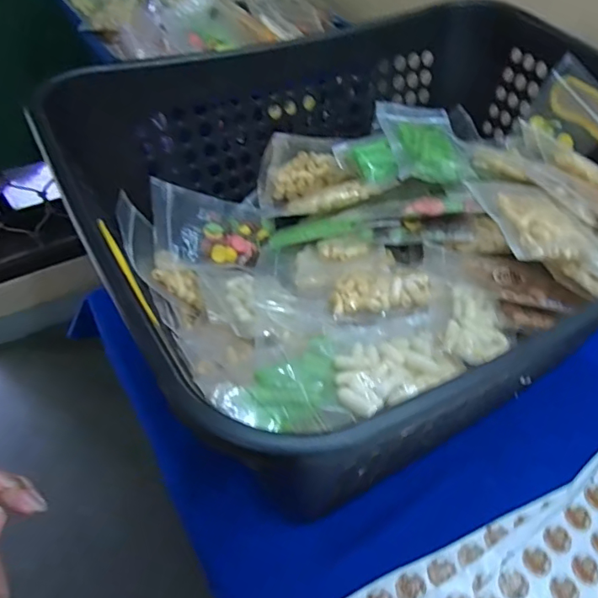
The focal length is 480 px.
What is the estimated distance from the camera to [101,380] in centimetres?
159.3

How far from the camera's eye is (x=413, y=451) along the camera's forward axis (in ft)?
1.675

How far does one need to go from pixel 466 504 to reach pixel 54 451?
137.1cm

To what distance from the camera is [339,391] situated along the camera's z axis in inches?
14.78

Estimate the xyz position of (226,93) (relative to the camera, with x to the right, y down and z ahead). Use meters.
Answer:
(-0.073, -0.219, 0.558)

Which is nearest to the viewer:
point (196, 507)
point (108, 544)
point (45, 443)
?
point (196, 507)

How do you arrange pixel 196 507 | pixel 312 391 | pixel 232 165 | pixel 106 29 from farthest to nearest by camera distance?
pixel 106 29
pixel 232 165
pixel 196 507
pixel 312 391

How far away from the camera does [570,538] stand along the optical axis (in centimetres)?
49.0

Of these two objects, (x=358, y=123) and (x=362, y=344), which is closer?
(x=362, y=344)

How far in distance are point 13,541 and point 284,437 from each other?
1464mm

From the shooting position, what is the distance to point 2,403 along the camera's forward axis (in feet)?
5.213

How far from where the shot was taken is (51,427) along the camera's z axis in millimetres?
1559

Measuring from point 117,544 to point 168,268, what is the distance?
3.649 feet

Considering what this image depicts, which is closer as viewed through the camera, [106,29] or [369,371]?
[369,371]

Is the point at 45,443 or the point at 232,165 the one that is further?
the point at 45,443

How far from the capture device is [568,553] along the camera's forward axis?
0.479 metres

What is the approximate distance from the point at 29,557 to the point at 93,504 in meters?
0.190

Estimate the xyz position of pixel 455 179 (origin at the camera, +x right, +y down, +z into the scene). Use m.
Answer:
(0.184, -0.137, 0.551)

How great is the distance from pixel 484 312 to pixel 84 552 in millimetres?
1351

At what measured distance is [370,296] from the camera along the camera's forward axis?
0.504 metres

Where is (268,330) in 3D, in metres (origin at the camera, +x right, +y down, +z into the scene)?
(-0.026, 0.031, 0.463)

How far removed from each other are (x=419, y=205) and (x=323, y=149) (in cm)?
17.3

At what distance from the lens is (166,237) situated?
0.564 metres
